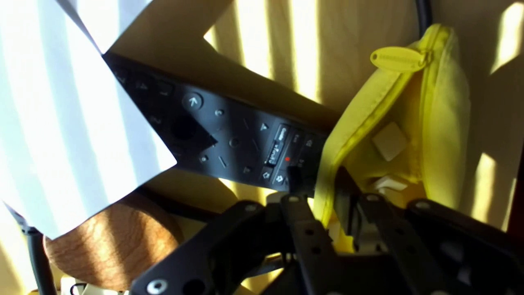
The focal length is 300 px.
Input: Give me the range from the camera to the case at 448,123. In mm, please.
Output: I'd say 156 millimeters.
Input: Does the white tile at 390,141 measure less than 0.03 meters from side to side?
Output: yes
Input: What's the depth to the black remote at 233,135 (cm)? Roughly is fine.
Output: Its depth is about 16 centimeters.
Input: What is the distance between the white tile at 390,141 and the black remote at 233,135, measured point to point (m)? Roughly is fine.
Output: About 0.09 meters.
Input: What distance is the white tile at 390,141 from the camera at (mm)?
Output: The camera is 172 millimeters from the white tile at 390,141.
